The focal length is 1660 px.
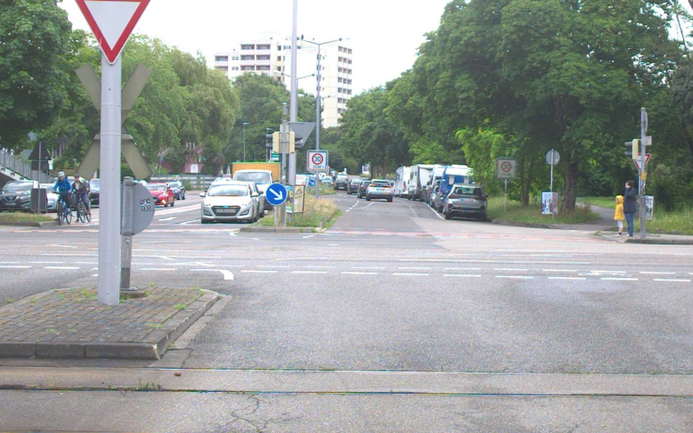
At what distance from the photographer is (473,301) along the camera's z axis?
18573 millimetres

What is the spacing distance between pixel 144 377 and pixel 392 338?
325 cm

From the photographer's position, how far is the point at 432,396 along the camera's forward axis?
1176 cm

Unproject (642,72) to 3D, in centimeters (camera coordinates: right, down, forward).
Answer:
(1143, -550, 6398)

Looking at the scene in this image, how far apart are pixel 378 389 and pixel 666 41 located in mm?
55183

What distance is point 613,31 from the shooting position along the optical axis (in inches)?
2517

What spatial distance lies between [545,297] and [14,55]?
113 feet

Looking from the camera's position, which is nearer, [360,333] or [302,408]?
[302,408]

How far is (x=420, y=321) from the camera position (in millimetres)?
16574

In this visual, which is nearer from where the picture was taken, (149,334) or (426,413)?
(426,413)

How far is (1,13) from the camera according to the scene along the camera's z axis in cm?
5111

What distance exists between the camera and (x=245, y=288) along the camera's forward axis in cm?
2019

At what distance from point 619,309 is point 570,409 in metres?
6.94

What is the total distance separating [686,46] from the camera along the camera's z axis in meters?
64.9

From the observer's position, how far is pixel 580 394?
12.1m

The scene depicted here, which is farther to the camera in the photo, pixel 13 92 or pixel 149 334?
pixel 13 92

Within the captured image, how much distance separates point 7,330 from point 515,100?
57720 mm

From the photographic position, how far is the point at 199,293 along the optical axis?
745 inches

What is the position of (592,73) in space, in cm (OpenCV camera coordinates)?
(942, -545, 6356)

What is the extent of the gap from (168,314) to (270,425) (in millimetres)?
6138

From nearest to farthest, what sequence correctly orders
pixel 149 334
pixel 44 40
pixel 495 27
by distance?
1. pixel 149 334
2. pixel 44 40
3. pixel 495 27

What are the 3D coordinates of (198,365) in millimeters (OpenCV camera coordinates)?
(-1195, 1200, 13425)

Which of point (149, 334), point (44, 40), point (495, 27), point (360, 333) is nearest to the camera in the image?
point (149, 334)
